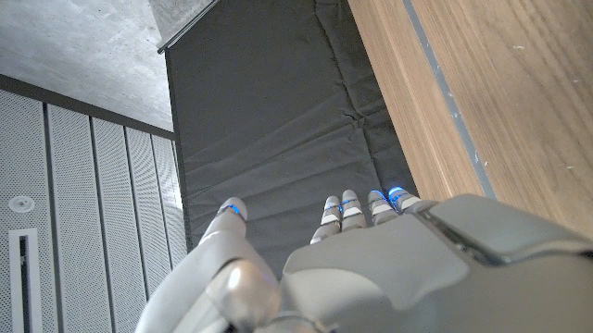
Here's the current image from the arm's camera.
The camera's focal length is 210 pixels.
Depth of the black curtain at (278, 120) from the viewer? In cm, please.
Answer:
73.7 centimeters.
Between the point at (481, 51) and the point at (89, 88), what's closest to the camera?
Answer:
The point at (481, 51).
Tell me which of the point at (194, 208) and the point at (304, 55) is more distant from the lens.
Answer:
The point at (194, 208).
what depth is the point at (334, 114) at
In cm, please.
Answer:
65.0 centimeters.
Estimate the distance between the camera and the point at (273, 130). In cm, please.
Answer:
74.3 centimeters.
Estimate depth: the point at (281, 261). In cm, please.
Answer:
69.2 centimeters.
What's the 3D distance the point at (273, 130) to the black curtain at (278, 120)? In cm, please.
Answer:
3.7 centimeters.
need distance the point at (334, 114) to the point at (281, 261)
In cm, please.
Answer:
47.9 centimeters.
